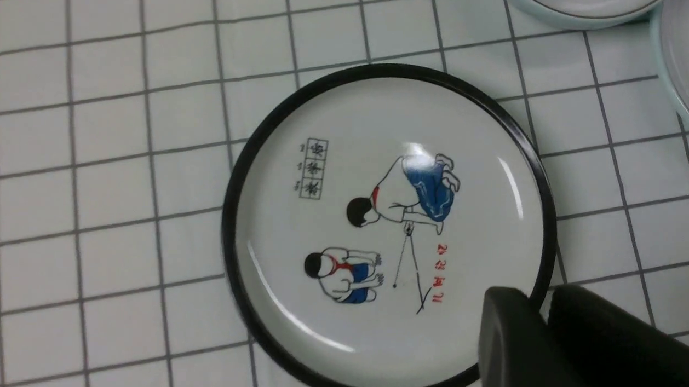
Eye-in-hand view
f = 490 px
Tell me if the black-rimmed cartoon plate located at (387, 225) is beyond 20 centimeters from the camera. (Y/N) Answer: Y
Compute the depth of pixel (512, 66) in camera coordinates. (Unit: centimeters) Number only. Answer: 33.7
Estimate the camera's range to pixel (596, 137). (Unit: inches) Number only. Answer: 12.9
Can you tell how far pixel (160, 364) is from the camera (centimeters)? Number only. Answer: 29.7
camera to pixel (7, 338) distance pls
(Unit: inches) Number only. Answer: 11.7
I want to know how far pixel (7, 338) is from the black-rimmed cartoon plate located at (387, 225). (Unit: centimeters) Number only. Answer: 24.0
